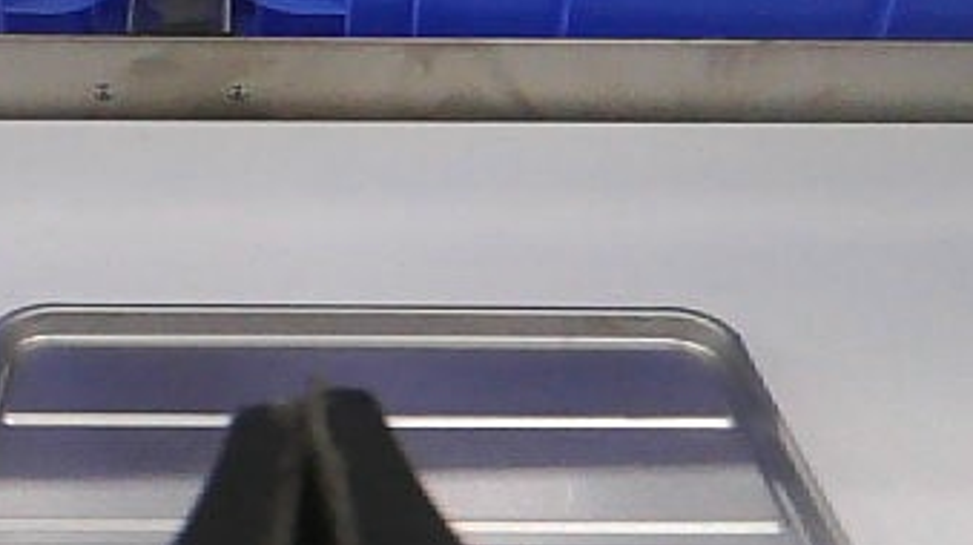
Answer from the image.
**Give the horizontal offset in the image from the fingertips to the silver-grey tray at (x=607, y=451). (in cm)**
right: 8.9cm

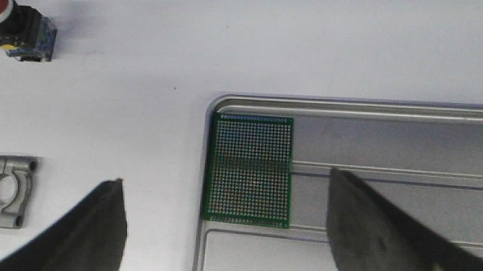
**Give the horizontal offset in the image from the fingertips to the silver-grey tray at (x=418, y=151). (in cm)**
right: 13.6cm

